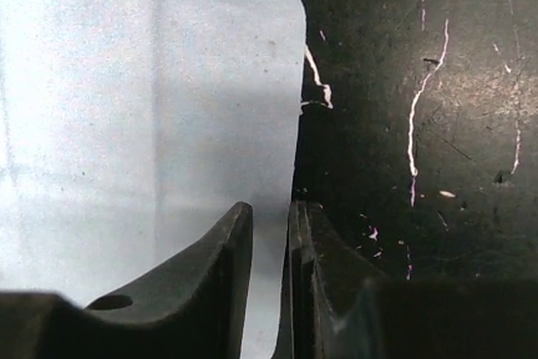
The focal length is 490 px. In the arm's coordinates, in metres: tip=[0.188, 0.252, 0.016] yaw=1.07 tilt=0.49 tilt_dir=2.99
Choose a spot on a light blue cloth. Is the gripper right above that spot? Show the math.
Light blue cloth: pixel (90, 110)
Where the gripper would land: (272, 205)
Gap right in the picture ≈ -0.055 m
Gap up in the picture ≈ 0.028 m
Picture right, in the arm's axes = (cos(yaw), sin(yaw)) = (cos(1.07), sin(1.07)) = (0.480, 0.877)
Picture up, in the arm's axes = (-sin(yaw), cos(yaw)) = (-0.877, 0.480)
Move = gap right · picture right + gap up · picture up = -0.055 · (0.480, 0.877) + 0.028 · (-0.877, 0.480) = (-0.051, -0.035) m
New position = tip + move = (0.188, 0.252) + (-0.051, -0.035) = (0.137, 0.217) m
Distance to move = √((-0.051)² + (-0.035)²) = 0.062 m
Lined up (within 0.02 m)? 0.062 ≥ 0.02, so no
